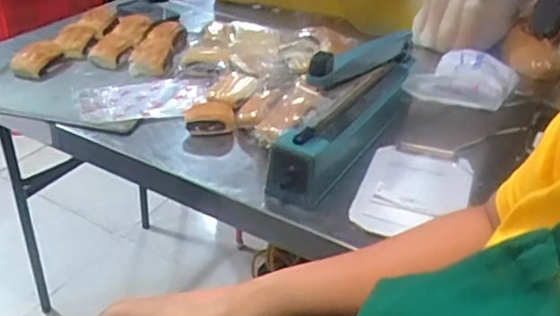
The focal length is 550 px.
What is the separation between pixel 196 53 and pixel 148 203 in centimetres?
66.4

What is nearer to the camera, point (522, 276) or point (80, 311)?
point (522, 276)

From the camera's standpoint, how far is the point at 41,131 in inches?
35.82

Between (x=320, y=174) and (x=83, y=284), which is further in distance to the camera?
(x=83, y=284)

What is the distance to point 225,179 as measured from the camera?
0.816 metres

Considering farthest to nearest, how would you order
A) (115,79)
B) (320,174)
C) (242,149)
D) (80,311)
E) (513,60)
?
(80,311)
(513,60)
(115,79)
(242,149)
(320,174)

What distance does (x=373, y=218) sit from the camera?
0.747 m

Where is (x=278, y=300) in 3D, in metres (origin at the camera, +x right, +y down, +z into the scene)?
(-0.001, 0.086, 0.334)

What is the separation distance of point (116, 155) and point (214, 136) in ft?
0.508

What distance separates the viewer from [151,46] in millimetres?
975

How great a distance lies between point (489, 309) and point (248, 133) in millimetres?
654

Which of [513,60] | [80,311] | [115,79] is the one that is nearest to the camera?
[115,79]

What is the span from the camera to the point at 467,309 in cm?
25.1

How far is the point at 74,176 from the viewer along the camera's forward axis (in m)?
1.452

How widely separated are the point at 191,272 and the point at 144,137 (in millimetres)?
754

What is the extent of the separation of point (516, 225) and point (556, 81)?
3.011 feet

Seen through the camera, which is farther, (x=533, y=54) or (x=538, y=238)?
(x=533, y=54)

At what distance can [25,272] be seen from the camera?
1.427 m

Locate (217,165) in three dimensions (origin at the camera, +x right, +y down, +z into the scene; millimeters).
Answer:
(-94, 12, 830)

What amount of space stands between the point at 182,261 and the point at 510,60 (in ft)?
3.305

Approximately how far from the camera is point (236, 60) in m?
1.024

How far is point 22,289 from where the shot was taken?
1402 millimetres

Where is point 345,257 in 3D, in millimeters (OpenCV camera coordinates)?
(44, 67, 373)
